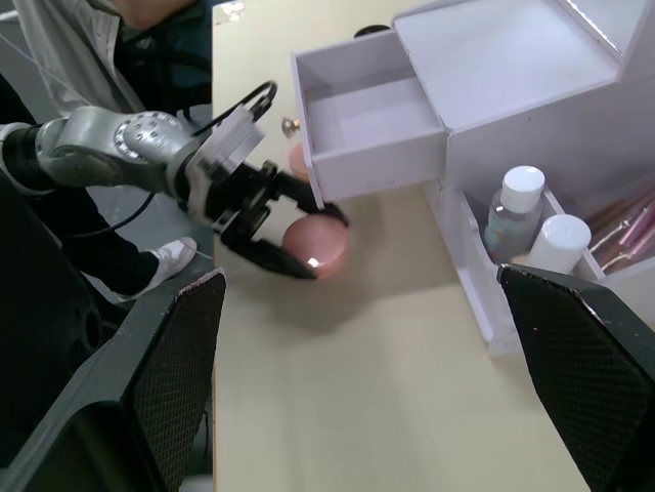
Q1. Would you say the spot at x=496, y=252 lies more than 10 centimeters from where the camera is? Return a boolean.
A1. True

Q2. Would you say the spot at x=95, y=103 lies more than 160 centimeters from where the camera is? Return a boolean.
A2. False

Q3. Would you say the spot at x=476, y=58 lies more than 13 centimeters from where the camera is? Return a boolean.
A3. True

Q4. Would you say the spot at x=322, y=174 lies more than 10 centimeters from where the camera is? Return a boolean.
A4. True

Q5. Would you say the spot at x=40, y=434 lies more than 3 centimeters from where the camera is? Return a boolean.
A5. True

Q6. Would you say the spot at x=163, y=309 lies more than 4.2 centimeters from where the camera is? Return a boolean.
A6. True

